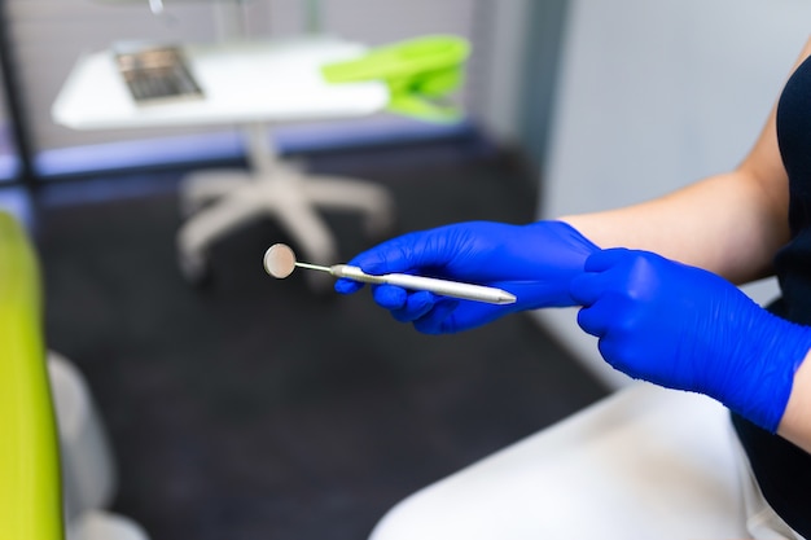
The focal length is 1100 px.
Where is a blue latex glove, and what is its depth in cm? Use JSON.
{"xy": [476, 263], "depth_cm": 84.3}
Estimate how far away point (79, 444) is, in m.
1.06
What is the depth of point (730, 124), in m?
1.05
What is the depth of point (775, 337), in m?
0.74
